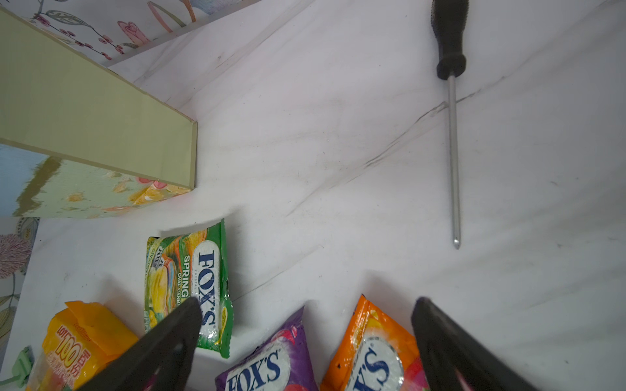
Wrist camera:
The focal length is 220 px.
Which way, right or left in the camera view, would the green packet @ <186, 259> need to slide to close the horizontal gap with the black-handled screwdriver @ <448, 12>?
Right.
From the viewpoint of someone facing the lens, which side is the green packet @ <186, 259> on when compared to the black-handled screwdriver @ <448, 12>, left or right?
Right.
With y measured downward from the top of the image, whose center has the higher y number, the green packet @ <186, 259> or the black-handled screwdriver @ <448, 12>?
The green packet.
